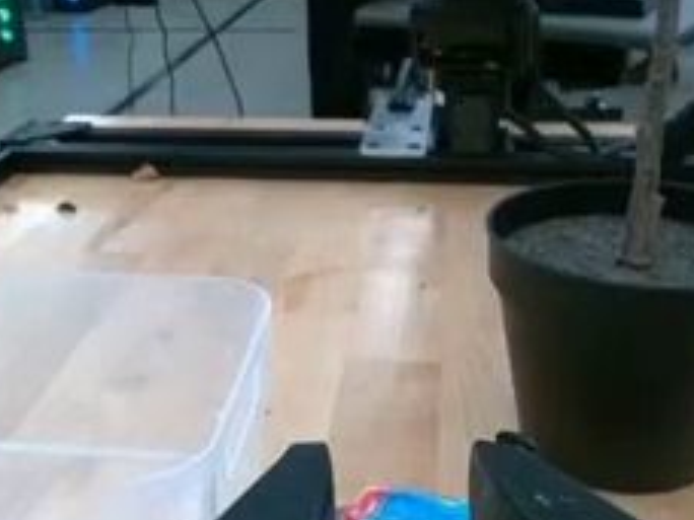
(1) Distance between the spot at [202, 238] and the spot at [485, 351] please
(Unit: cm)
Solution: Roughly 23.1 cm.
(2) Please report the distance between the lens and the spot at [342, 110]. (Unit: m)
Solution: About 1.191 m.
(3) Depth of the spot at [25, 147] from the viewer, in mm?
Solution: About 800 mm.
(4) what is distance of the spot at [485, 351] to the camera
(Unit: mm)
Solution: It's about 520 mm away.
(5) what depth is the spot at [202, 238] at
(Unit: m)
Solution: Maybe 0.663 m.
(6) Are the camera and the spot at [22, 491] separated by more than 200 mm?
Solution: Yes.
